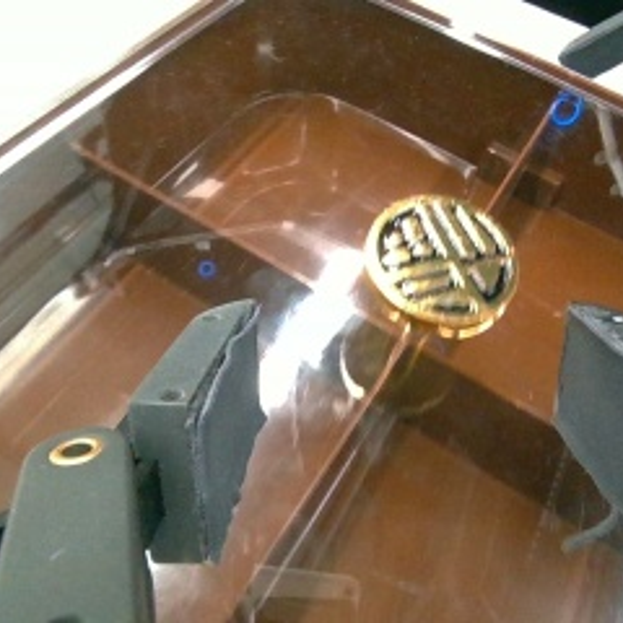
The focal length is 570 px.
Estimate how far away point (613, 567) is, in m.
0.178
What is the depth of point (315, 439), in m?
0.189
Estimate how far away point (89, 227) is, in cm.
20.4
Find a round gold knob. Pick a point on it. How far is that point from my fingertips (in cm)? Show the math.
Where the fingertips would meet: pixel (409, 349), depth ≈ 11.4 cm
Round gold knob: pixel (442, 263), depth ≈ 12.4 cm
Forward = object depth - fingertip depth = 12.4 - 11.4 = 1.0 cm
Right of the fingertips ≈ 0.8 cm
Down from the fingertips ≈ -1.8 cm
Straight-line distance = √(forward² + right² + down²) = √(1.0² + 0.8² + (-1.8)²) = 2.2 cm
